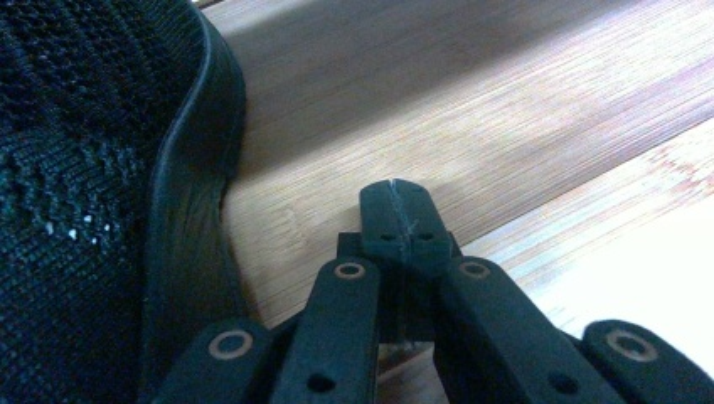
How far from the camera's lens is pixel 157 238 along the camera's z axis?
0.288 feet

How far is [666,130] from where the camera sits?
119 mm

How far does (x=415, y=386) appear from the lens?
87 mm

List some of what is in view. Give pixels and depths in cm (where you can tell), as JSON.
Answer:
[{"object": "black mesh shoe", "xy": [93, 194]}, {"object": "bottom shelf", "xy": [472, 110], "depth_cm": 13.6}]

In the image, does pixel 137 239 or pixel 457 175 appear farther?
pixel 457 175

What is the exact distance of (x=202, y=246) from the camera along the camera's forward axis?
0.303ft

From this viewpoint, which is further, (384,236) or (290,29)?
(290,29)

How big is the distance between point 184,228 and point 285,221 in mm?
34

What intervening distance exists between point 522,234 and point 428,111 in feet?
0.190

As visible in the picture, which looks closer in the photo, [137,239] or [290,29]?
[137,239]

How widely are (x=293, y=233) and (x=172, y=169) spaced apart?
0.137 feet

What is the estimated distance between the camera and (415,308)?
0.079 metres

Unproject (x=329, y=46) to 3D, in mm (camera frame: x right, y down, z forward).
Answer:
(-13, -72, 168)

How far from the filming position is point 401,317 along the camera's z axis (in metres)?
0.080

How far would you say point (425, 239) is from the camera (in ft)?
0.250

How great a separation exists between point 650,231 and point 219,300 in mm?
121

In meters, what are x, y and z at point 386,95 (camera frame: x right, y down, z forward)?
(0.012, -0.043, 0.147)

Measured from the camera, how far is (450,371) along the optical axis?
0.233 feet
